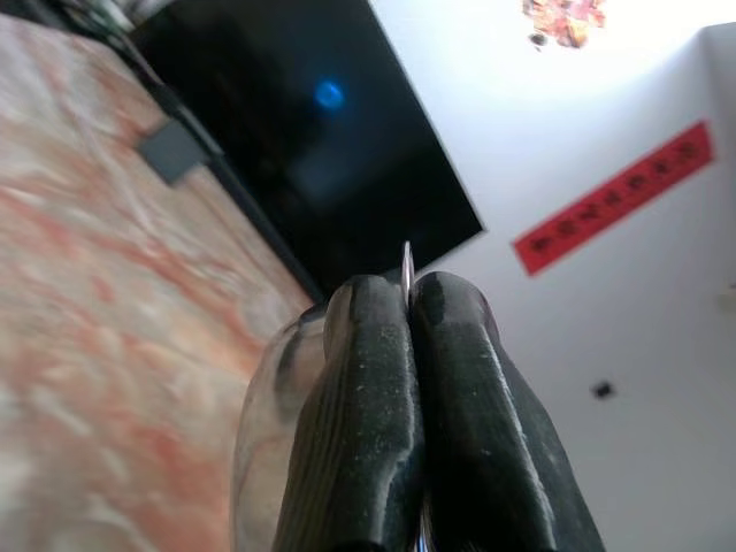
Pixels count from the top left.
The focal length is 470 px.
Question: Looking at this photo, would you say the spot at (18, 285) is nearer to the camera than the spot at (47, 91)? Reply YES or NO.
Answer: YES.

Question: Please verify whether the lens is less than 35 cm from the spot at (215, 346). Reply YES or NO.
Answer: NO.

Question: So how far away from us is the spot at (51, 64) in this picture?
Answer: I'd estimate 54.9 cm.

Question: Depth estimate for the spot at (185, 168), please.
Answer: Roughly 63.0 cm.

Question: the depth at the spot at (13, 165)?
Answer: Somewhere near 36.4 cm.

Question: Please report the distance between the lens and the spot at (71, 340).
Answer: The depth is 30.6 cm.

